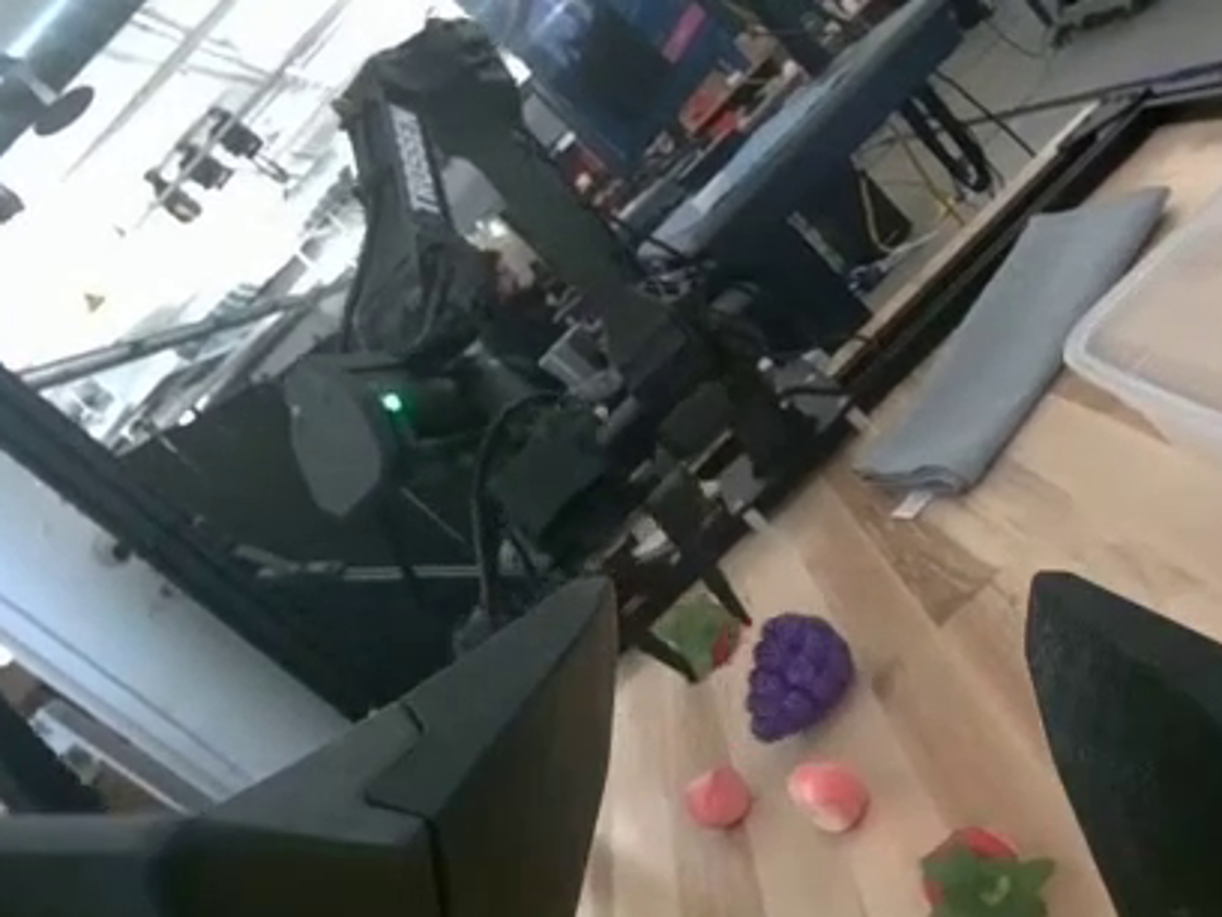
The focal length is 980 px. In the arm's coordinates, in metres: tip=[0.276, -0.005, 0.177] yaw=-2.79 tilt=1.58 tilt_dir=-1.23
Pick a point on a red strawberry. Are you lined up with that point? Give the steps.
Red strawberry: pixel (977, 840)
Where the gripper would land if lowered straight down: below the image
Gap right in the image ≈ -0.063 m
Gap up in the image ≈ 0.156 m
Image right, in the arm's axes = (cos(yaw), sin(yaw)) = (cos(-2.79), sin(-2.79)) = (-0.939, -0.344)
Image up, in the arm's axes = (-sin(yaw), cos(yaw)) = (0.344, -0.939)
Move = gap right · image right + gap up · image up = -0.063 · (-0.939, -0.344) + 0.156 · (0.344, -0.939) = (0.113, -0.125) m
New position = tip + move = (0.276, -0.005) + (0.113, -0.125) = (0.389, -0.130) m
Length of the move = √(0.113² + (-0.125)²) = 0.169 m
Lined up (within 0.02 m)? 0.169 ≥ 0.02, so no
